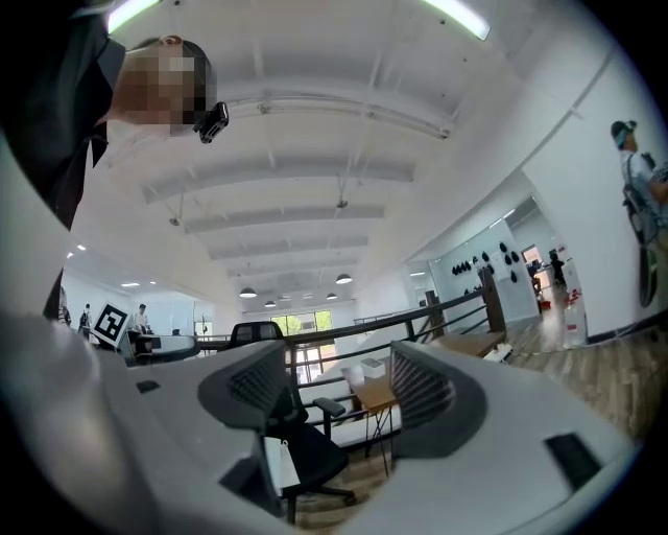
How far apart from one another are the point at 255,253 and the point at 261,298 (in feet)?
9.74

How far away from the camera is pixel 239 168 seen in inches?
91.56

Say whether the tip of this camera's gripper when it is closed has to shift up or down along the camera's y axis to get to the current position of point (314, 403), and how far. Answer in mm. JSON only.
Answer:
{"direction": "down", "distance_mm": 763}

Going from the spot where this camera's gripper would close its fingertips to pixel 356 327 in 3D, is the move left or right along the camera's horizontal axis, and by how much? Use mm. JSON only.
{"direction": "right", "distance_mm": 200}

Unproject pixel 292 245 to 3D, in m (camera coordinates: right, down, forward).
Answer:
(-1.382, -0.617, 5.164)

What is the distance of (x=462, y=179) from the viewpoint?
74.80 inches

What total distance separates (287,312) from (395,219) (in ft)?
19.63

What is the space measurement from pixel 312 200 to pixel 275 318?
563.4 centimetres

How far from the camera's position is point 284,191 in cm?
314.4

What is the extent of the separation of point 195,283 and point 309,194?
4.45 m

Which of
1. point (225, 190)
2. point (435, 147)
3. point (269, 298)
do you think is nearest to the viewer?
point (435, 147)

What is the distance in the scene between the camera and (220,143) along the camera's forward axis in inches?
71.07

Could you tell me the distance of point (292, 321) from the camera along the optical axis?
6.95 meters

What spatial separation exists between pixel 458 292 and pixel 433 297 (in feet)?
6.51

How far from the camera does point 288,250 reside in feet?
16.67

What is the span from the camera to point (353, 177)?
2.81 metres

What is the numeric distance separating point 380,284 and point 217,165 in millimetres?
5730

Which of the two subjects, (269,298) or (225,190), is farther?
(269,298)

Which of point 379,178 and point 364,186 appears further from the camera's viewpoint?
point 364,186

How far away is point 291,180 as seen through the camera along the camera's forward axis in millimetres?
2739

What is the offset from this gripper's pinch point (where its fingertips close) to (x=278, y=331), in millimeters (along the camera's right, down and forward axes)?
(-377, 419, 892)

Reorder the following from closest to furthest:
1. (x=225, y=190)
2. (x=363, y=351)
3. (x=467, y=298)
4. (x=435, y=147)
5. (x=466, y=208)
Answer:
(x=363, y=351), (x=467, y=298), (x=466, y=208), (x=435, y=147), (x=225, y=190)

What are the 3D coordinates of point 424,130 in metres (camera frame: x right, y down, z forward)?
(1.428, -2.104, 1.823)

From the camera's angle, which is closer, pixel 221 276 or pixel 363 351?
pixel 363 351

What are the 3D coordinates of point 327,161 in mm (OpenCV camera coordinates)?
(-122, -1892, 2614)

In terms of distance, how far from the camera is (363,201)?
12.658ft

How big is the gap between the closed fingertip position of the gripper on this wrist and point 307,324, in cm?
745.1
